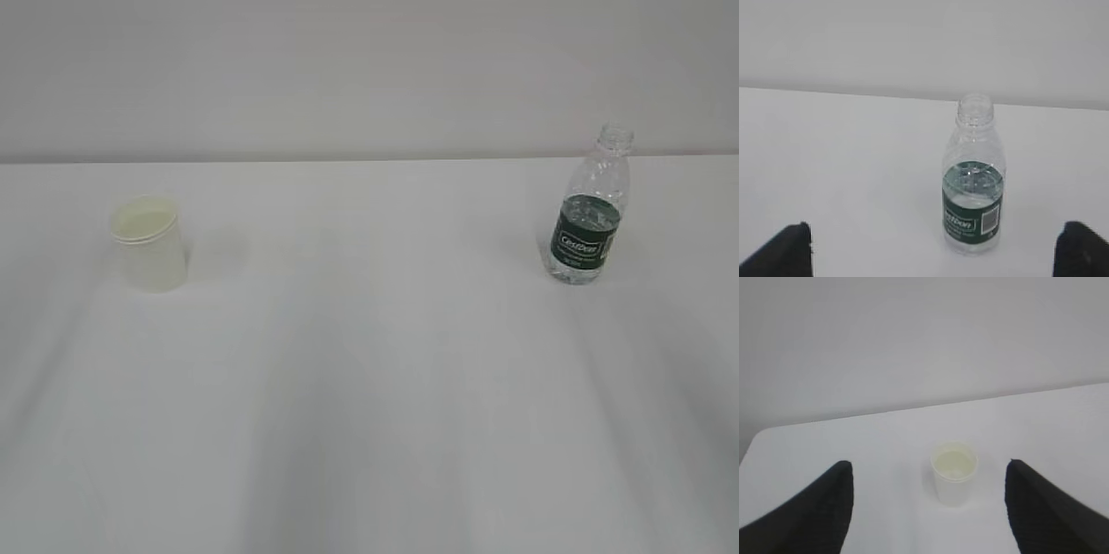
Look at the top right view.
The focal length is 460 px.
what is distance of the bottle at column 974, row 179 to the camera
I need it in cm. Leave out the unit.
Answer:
39.6
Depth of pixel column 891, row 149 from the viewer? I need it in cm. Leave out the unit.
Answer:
59.5
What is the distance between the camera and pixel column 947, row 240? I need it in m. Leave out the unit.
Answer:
0.468
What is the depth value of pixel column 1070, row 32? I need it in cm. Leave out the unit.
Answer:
59.1
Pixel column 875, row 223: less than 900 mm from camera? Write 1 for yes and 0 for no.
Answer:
1
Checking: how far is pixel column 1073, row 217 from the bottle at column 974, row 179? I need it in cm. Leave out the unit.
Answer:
16.2
